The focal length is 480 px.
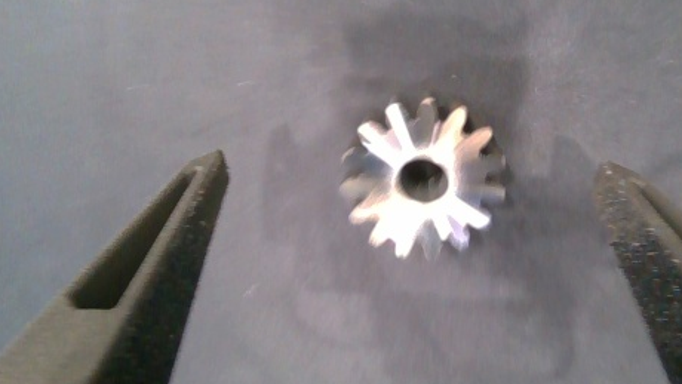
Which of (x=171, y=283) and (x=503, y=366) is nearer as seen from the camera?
(x=171, y=283)

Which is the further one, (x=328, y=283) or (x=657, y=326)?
(x=328, y=283)

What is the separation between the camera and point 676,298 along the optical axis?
0.085 metres

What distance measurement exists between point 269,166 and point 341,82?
4.4cm

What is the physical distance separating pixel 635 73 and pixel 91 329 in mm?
175

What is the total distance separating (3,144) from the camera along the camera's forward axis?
0.205 m

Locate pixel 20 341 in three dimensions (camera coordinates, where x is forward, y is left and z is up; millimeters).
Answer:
(75, 48, -22)

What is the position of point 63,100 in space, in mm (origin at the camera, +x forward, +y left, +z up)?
(195, 109, 36)

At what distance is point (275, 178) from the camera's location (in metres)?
0.192

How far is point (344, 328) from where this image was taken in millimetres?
209

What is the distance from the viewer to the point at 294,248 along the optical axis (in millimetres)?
200

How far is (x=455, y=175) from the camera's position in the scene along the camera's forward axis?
0.482 feet

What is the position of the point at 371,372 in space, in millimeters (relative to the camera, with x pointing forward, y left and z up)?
(214, -14, -80)

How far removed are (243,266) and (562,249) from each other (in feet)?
0.426

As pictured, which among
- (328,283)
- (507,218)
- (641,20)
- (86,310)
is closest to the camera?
(86,310)

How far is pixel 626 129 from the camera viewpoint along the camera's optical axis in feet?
0.544

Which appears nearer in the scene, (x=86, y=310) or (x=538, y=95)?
(x=86, y=310)

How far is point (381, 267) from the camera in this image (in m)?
0.197

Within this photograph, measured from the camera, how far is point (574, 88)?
0.538 feet

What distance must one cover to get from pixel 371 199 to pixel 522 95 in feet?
0.222

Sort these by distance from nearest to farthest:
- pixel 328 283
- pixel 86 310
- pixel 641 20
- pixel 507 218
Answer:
pixel 86 310 < pixel 641 20 < pixel 507 218 < pixel 328 283

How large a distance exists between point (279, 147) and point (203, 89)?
0.117 ft

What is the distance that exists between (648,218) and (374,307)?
0.126 m
